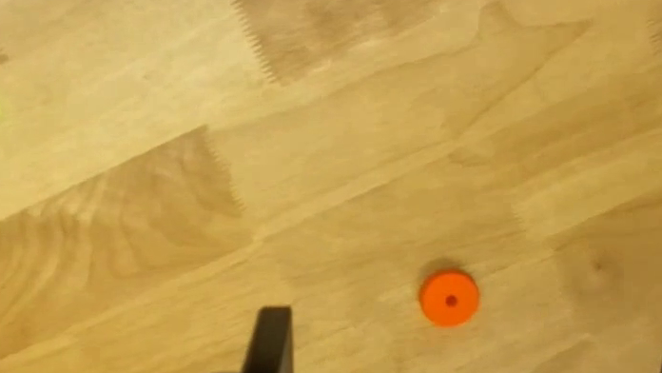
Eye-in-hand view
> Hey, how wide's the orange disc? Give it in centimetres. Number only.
3.7
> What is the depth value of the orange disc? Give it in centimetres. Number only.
43.8
